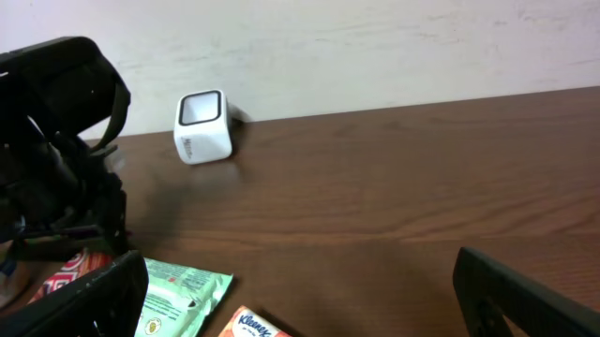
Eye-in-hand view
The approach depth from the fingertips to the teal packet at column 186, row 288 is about 12.4 centimetres.
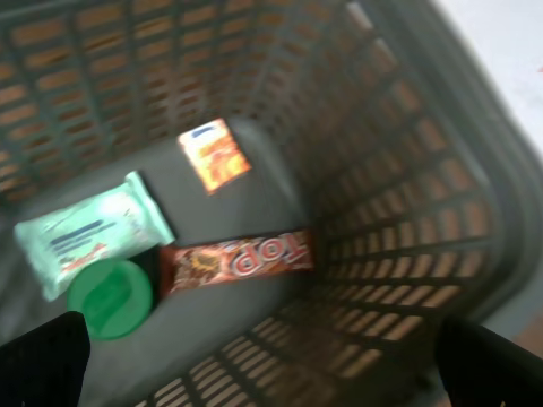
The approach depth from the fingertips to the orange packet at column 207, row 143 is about 35.1 centimetres.
